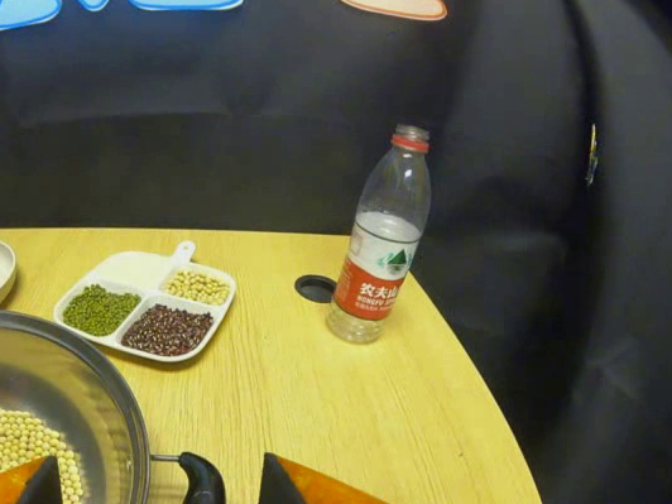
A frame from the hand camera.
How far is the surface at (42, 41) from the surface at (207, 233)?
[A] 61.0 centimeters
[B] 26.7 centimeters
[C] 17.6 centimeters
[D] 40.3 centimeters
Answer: D
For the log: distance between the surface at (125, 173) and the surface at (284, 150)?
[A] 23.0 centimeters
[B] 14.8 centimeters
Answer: A
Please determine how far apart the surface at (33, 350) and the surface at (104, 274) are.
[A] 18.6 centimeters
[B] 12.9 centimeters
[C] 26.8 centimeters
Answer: A
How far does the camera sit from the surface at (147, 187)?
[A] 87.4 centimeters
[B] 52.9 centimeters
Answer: B
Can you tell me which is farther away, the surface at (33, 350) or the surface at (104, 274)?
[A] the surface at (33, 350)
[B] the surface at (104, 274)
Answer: B
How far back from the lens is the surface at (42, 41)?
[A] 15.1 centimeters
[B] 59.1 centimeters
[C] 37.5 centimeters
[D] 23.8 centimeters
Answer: C
